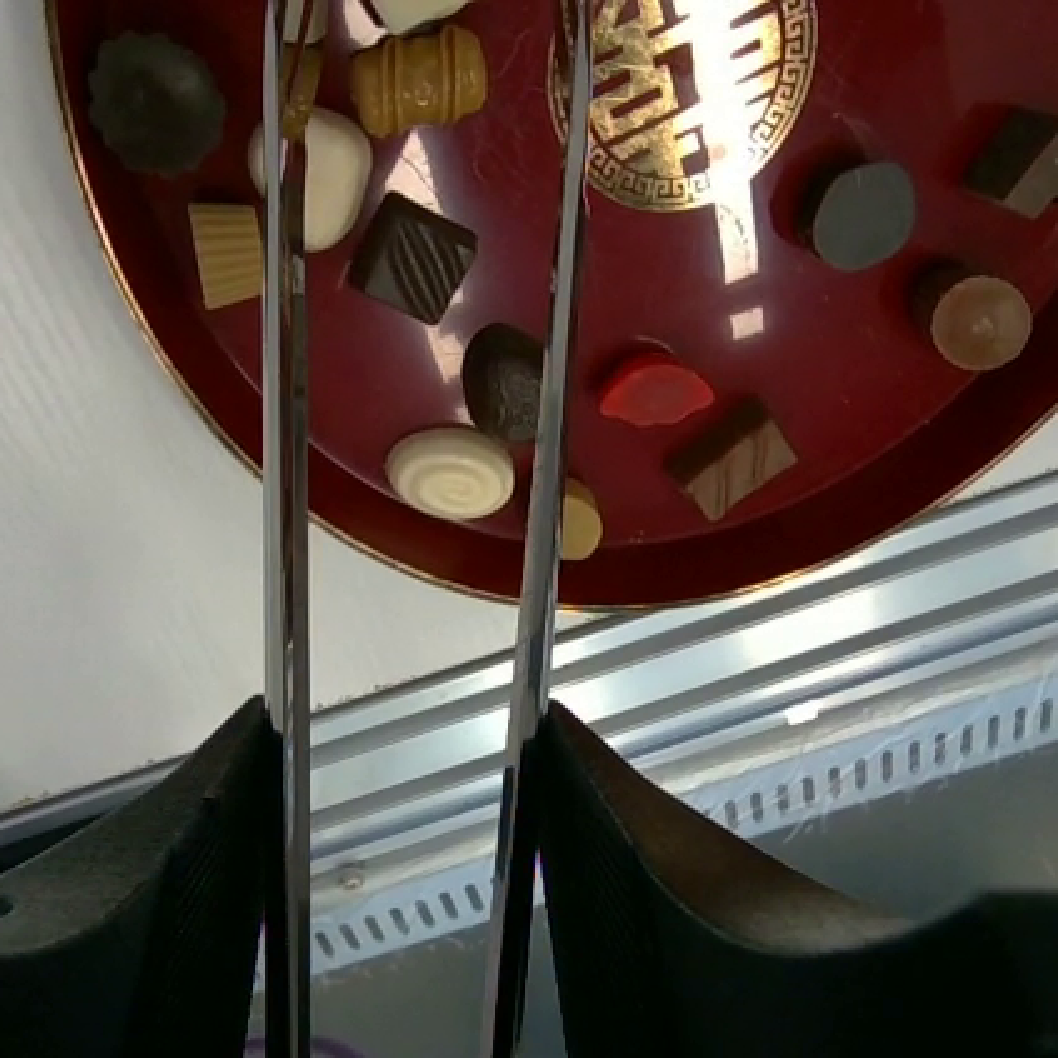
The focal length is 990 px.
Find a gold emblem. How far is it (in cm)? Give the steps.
Location: (704, 78)
Edge pixels: (594, 105), (804, 105)
Span in the image = 804 - 594 = 210 px
Actual span ≈ 5.7 cm
Depth = focal length * actual span / span in the image = 990 * 5.7 / 210 = 26.9 cm
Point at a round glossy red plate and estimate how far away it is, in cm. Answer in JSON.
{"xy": [704, 271], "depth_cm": 27.7}
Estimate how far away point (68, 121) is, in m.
0.216
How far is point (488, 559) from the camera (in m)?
0.304
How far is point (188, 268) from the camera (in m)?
0.253
